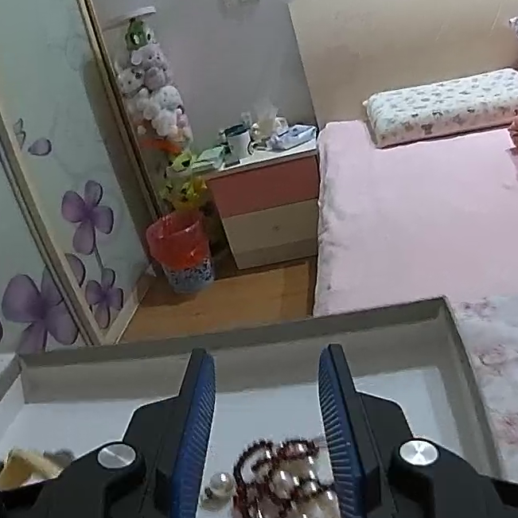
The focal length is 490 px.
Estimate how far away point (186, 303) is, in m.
1.96
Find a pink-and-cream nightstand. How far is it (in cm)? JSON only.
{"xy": [266, 197], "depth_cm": 191.3}
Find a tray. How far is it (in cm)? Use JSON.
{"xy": [407, 355], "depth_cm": 28.3}
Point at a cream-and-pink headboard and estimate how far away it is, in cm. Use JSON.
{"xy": [425, 28], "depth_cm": 180.0}
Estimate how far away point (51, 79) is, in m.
1.68
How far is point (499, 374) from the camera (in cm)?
25.1
